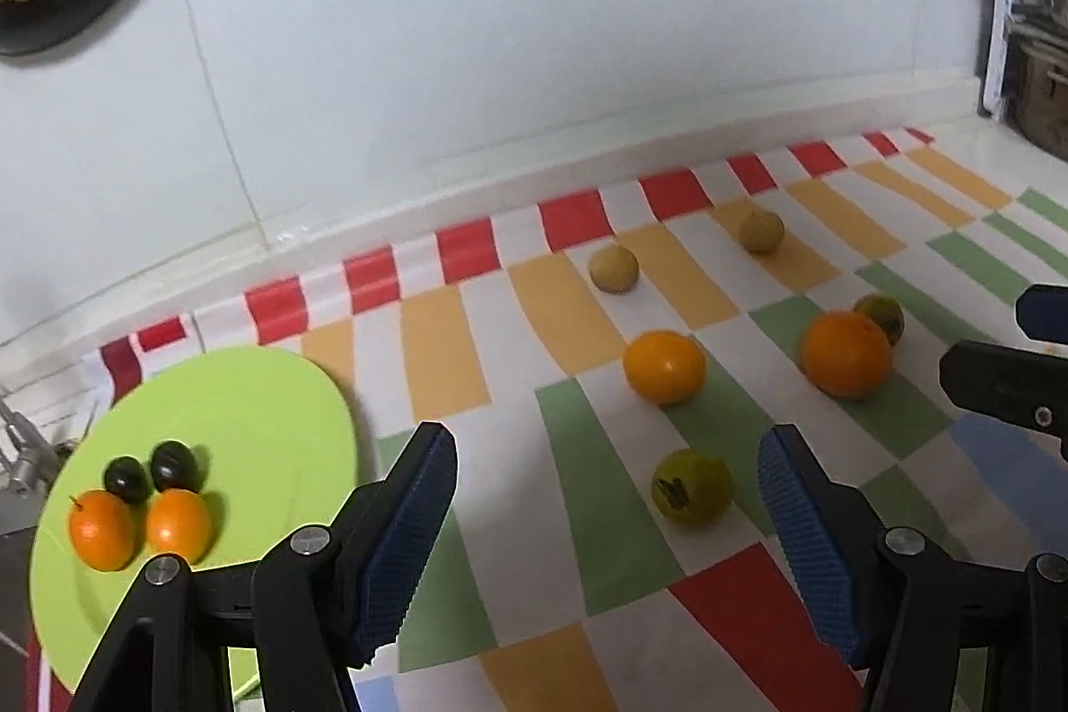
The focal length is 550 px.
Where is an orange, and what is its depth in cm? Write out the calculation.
Position in the image: (665, 367)
Opposite edges: (629, 384), (700, 348)
Span in pixels = √((700 - 629)² + (384 - 348)²) = 80 px
True span ≈ 3.4 cm
Depth = focal length × true span / span in pixels = 550 × 3.4 / 80 = 23.4 cm
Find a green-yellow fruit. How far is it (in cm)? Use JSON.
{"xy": [690, 485], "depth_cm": 18.0}
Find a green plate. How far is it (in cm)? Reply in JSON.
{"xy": [266, 424], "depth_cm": 23.2}
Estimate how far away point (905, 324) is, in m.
0.263
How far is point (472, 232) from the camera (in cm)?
35.0
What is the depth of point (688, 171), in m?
0.395
